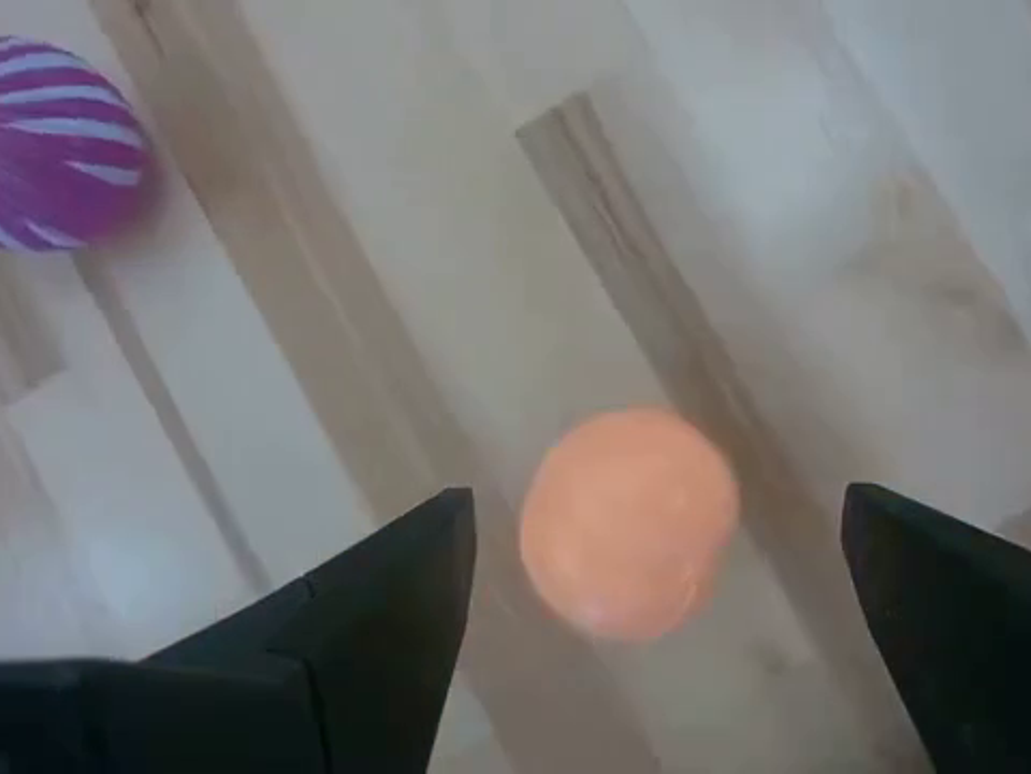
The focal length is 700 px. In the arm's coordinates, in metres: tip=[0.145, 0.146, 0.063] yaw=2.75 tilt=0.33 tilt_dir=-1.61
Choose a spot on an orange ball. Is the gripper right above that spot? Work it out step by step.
Orange ball: at (630, 523)
Where the gripper would land: (667, 465)
Gap right in the picture ≈ -0.007 m
Gap up in the picture ≈ -0.012 m
Picture right, in the arm's axes = (cos(yaw), sin(yaw)) = (cos(2.75), sin(2.75)) = (-0.924, 0.382)
Picture up, in the arm's axes = (-sin(yaw), cos(yaw)) = (-0.382, -0.924)
Move = gap right × picture right + gap up × picture up = -0.007 × (-0.924, 0.382) + (-0.012) × (-0.382, -0.924) = (0.011, 0.008) m
Goal = tip + move = (0.145, 0.146) + (0.011, 0.008) = (0.156, 0.154) m
Length of the move = √(0.011² + 0.008²) = 0.014 m
Lined up (within 0.02 m)? 0.014 < 0.02, so yes
